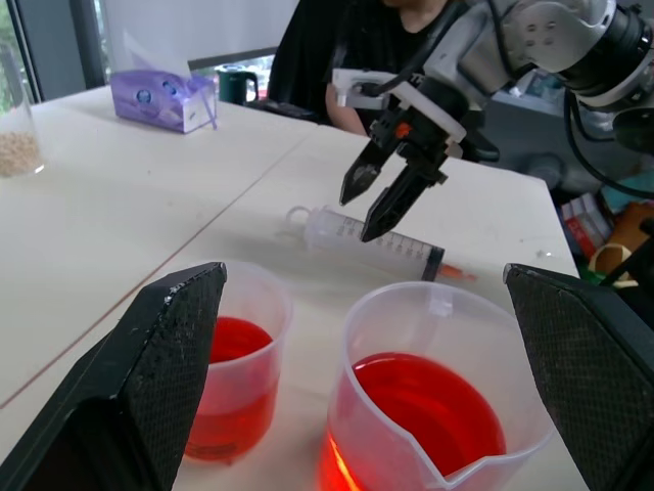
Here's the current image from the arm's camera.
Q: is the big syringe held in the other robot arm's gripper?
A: No, it's lying on the table
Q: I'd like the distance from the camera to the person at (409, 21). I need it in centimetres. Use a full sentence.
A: The person at (409, 21) is at a depth of 90.3 centimetres.
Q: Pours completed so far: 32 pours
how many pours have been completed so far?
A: 32 pours have been completed so far.
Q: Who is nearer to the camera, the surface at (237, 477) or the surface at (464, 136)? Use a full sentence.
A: Out of the surface at (237, 477) and the surface at (464, 136), closest to the camera is the surface at (237, 477).
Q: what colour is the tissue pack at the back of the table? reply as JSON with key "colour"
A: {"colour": "purple"}
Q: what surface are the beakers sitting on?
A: a white tabletop
